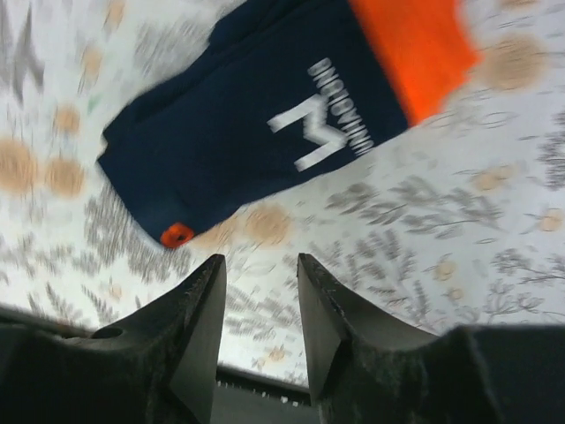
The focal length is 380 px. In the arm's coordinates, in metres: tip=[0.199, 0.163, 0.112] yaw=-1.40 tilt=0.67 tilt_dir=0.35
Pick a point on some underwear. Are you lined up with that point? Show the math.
Underwear: pixel (312, 79)
Spot straight below the gripper: (286, 209)
Offset right in the picture ≈ 0.017 m
Offset up in the picture ≈ 0.076 m
Picture right, in the arm's axes = (cos(yaw), sin(yaw)) = (cos(-1.40), sin(-1.40)) = (0.170, -0.985)
Picture up, in the arm's axes = (-sin(yaw), cos(yaw)) = (0.985, 0.170)
Move = offset right * picture right + offset up * picture up = 0.017 * (0.170, -0.985) + 0.076 * (0.985, 0.170) = (0.078, -0.004) m
Goal = tip + move = (0.199, 0.163) + (0.078, -0.004) = (0.277, 0.159) m
Distance to move = sqrt(0.078^2 + (-0.004)^2) = 0.078 m
Lined up (within 0.02 m)? 0.078 >= 0.02, so no
